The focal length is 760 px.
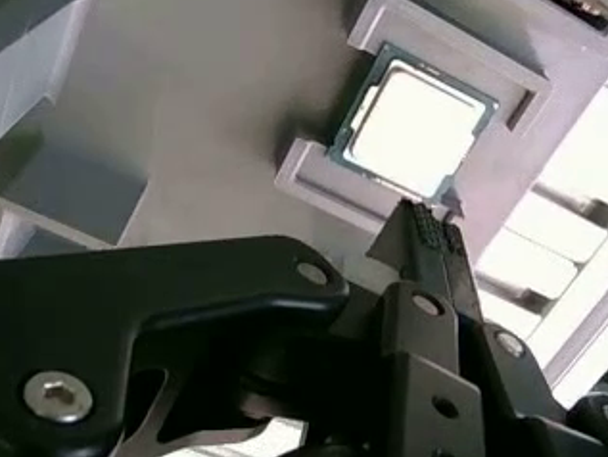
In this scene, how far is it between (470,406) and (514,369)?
0.028 meters

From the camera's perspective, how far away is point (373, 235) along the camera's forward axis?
0.822 feet

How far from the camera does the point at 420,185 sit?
22.8 cm

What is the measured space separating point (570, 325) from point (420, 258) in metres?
0.149

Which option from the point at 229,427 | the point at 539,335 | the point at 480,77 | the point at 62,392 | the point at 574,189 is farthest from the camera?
the point at 539,335

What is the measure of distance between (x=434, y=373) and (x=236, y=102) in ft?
0.494

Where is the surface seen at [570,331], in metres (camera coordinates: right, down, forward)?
(0.099, 0.038, 0.273)

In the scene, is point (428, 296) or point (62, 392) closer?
point (62, 392)

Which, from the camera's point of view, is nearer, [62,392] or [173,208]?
[62,392]

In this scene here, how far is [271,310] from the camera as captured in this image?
104 mm

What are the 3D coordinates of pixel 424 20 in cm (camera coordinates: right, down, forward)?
(3.3, -5.5, 20.7)

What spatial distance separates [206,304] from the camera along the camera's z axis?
98mm

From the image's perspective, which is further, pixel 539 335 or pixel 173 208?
pixel 539 335

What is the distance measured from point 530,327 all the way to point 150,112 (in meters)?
0.152

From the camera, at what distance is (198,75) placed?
0.752 ft

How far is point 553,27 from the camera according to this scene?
0.711ft

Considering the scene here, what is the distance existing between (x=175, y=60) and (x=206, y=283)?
13.9 centimetres

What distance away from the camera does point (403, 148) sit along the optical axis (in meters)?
0.222

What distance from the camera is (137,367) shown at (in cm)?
9.3

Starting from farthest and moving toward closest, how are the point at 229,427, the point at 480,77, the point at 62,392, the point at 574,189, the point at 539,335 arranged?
1. the point at 539,335
2. the point at 574,189
3. the point at 480,77
4. the point at 229,427
5. the point at 62,392

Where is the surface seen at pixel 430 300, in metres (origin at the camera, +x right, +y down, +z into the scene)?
(0.021, 0.012, 0.124)

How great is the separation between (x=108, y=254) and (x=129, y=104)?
14.3 cm

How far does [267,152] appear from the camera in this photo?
23.9cm
